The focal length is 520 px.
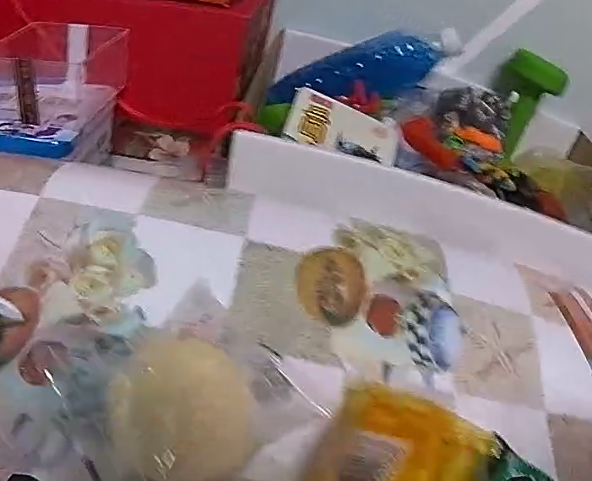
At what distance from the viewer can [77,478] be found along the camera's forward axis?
0.174 meters

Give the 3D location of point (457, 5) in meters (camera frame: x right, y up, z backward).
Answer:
(0.193, 0.290, -0.563)

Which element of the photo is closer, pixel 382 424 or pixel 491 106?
pixel 382 424

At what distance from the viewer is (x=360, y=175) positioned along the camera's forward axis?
0.352 metres

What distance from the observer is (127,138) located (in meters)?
0.478

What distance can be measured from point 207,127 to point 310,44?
22.2cm

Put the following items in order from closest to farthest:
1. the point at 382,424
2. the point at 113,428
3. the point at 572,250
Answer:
1. the point at 113,428
2. the point at 382,424
3. the point at 572,250

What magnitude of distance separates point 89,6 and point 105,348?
331 mm

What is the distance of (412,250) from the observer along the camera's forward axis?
0.321 metres

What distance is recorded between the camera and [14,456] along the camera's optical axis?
17.3 centimetres

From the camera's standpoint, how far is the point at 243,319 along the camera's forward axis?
0.256 meters

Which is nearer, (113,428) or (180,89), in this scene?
(113,428)

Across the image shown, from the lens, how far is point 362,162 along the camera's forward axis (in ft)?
1.148

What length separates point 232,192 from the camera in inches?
12.64

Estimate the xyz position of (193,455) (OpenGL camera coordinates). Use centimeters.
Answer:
(-3.7, -7.6, -17.2)

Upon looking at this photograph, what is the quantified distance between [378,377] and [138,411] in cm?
12.7

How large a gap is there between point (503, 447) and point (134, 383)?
6.41 inches

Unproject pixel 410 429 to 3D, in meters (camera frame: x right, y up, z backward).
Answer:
(0.045, -0.071, -0.185)

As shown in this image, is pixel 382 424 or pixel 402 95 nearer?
pixel 382 424

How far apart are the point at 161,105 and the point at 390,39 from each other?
25.6 cm

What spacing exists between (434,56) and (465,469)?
0.454m

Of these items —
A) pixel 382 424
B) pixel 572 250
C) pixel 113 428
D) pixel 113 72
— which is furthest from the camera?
pixel 113 72

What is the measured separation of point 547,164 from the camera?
582mm
